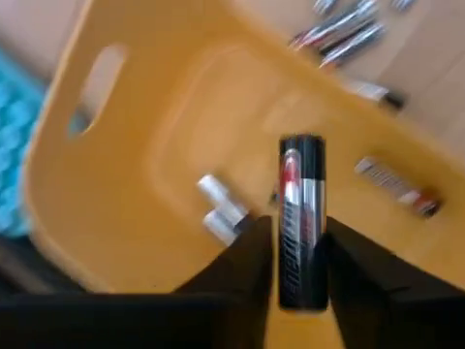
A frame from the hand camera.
Which is it in the photo: is the yellow tray seen at 216,91 up or down from the small battery seen at 420,199?
Up.

Is the dark slim battery seen at 304,296 close enough for the gripper's fingertips, given they can travel 0.04 meters at most? Yes or no?
Yes.

Name the horizontal side of the gripper, as seen in the picture, where the small battery seen at 420,199 is.
Right.

Would getting the small battery seen at 420,199 to the dark slim battery seen at 304,296 involve moving it closer to the camera or farther from the camera?
Closer.

